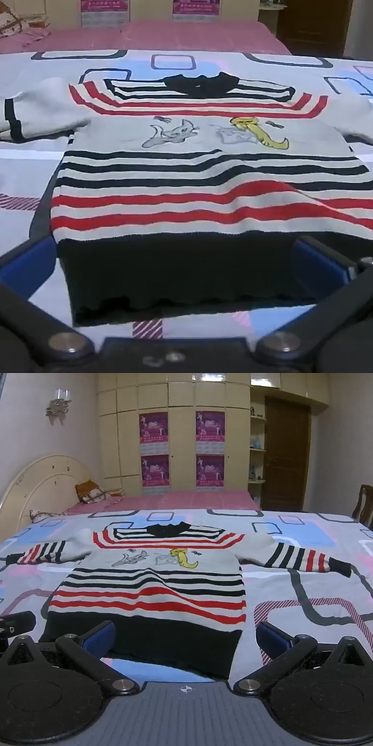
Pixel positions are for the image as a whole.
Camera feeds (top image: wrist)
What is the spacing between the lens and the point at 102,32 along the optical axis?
6.661ft

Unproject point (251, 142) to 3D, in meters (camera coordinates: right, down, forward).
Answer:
(0.097, -0.065, 0.533)

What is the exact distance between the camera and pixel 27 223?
0.369 m

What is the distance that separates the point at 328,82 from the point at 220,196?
533 mm

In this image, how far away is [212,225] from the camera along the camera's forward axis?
38.2cm

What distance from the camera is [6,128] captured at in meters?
0.505

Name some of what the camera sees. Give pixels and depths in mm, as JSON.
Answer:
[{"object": "small grey sweater", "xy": [213, 181], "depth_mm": 445}, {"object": "pink cover", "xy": [164, 35], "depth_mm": 1919}]

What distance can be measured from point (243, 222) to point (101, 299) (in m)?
0.170

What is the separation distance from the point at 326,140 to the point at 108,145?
33.8 centimetres

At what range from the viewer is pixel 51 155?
18.70 inches

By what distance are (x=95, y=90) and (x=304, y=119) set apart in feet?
1.271

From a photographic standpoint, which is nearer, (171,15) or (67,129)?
(67,129)

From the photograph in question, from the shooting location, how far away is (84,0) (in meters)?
2.518

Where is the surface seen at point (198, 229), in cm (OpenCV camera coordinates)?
(1.2, 4.5, 37.8)

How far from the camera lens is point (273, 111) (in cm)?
62.6

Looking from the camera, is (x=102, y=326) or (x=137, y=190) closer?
(x=102, y=326)

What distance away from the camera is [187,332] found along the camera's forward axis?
283 mm

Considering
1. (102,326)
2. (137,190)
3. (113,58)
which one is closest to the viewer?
(102,326)
